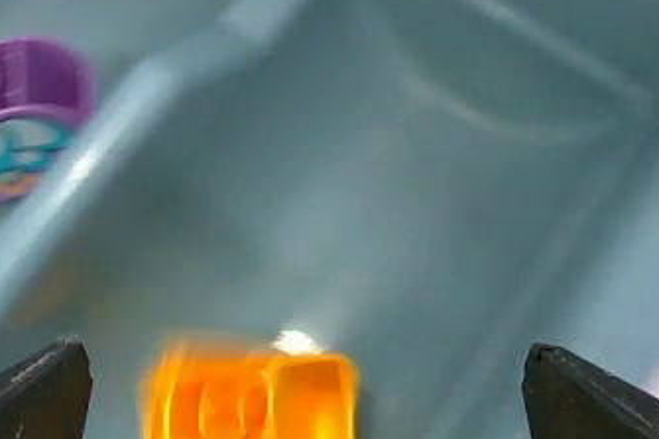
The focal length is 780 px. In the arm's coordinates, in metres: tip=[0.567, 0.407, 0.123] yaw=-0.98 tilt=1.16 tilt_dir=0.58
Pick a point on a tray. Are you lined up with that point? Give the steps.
Tray: pixel (441, 99)
Where the gripper would land if lowered straight down: (305, 407)
Error right in the picture ~ 0.048 m
Error up in the picture ~ 0.105 m
Picture right, in the arm's axes = (cos(yaw), sin(yaw)) = (cos(-0.98), sin(-0.98)) = (0.557, -0.830)
Picture up, in the arm's axes = (-sin(yaw), cos(yaw)) = (0.830, 0.557)
Move = error right * picture right + error up * picture up = 0.048 * (0.557, -0.830) + 0.105 * (0.830, 0.557) = (0.114, 0.019) m
Goal = tip + move = (0.567, 0.407) + (0.114, 0.019) = (0.681, 0.426) m
Length of the move = sqrt(0.114**2 + 0.019**2) = 0.116 m
Lined up (within 0.02 m)? 0.116 >= 0.02, so no
